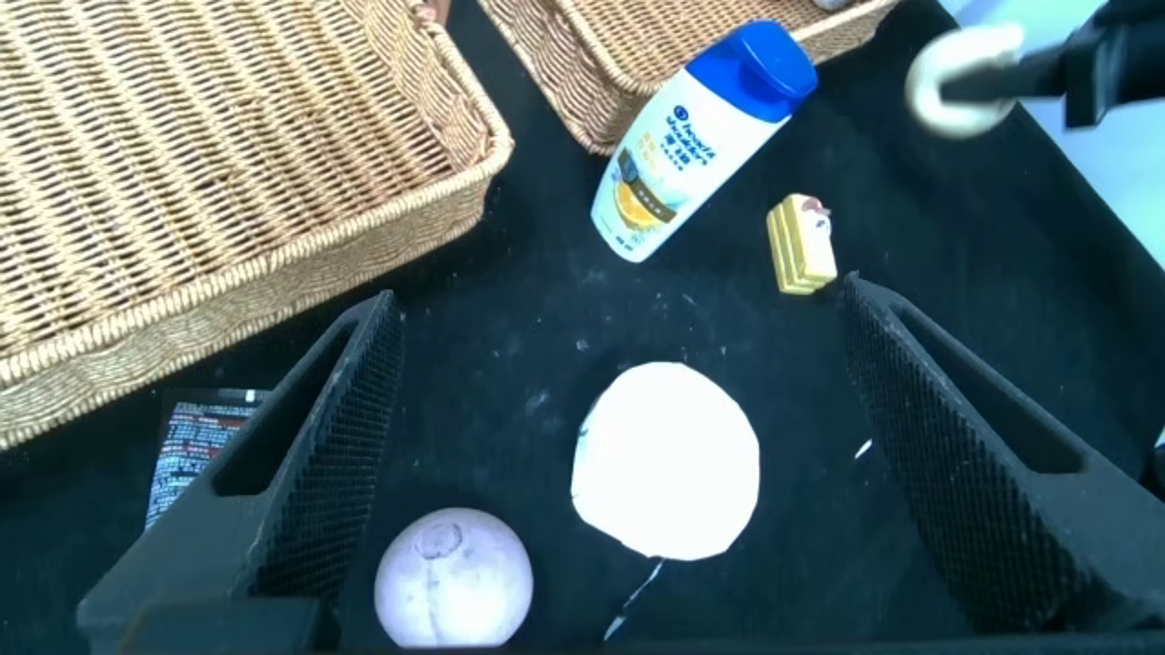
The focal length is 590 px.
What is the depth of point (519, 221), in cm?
37.3
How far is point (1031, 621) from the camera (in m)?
0.073
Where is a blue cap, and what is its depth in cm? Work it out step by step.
Pixel: (754, 70)
Edges: (723, 38), (796, 106)
Size in the image = √((796 − 723)² + (106 − 38)²) = 100 px
True size ≈ 4.6 cm
Depth = focal length × true size / size in the image = 590 × 4.6 / 100 = 27.1 cm
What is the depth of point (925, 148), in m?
0.551
